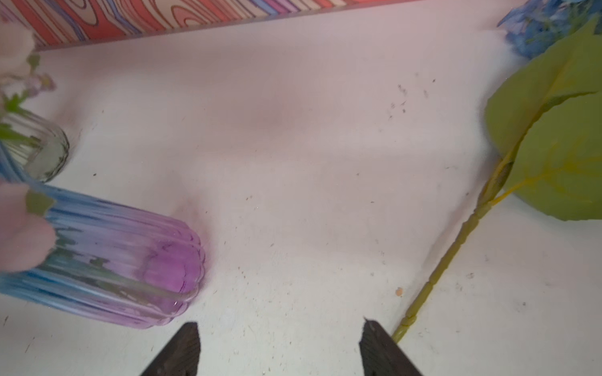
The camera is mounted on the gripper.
Q: I need to know which of point 449,128 and point 544,340 is farther from the camera.
A: point 449,128
Q: How far does the bare table at pixel 305,151 lie from the point of view of this shot? Use cm. Number only.
A: 33.4
Q: Can you tell how far point 277,307 is from the camera? Use cm. Number only.
A: 27.0
Q: Point 586,77 and point 383,106: which is further from the camera?
A: point 383,106
Q: Depth reading at point 340,209? Use cm. Number only.
A: 29.9
Q: Length of the straight line joining point 449,128 and the bare table at pixel 305,151? Use cm. Number only.
A: 16.4
Q: what is distance of point 471,279 to the camera
Use cm. Number only.
A: 25.6
